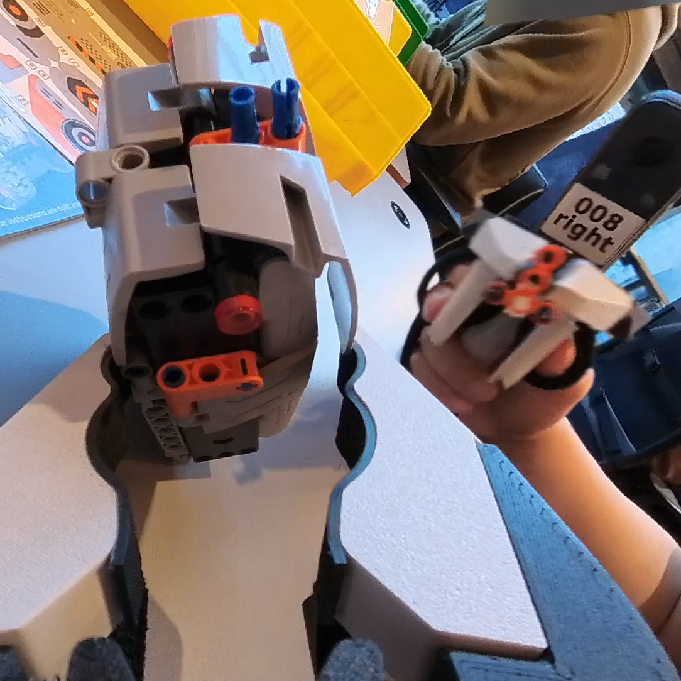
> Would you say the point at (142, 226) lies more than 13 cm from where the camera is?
No.
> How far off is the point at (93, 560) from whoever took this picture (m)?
0.063 m.
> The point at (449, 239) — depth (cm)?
114.5 cm.
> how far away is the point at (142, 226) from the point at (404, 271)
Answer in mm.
430 mm.
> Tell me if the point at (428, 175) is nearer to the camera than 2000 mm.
Yes.
